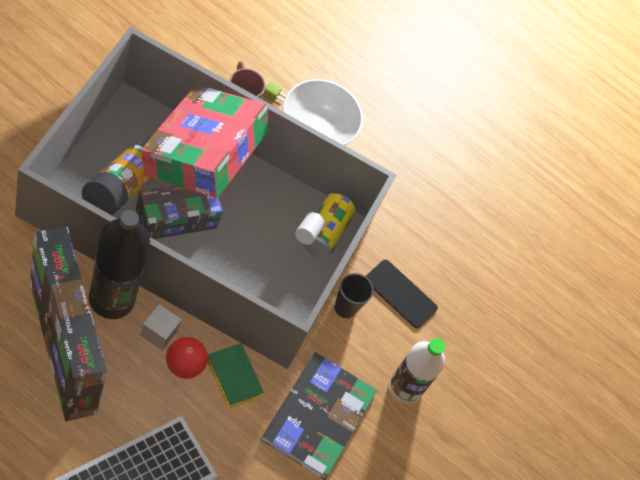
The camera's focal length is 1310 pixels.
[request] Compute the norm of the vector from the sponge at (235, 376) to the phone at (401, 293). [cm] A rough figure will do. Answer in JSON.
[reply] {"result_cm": 40}
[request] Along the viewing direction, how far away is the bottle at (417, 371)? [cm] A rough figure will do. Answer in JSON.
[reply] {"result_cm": 239}
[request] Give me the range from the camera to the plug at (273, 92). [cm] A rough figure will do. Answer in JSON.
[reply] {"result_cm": 275}
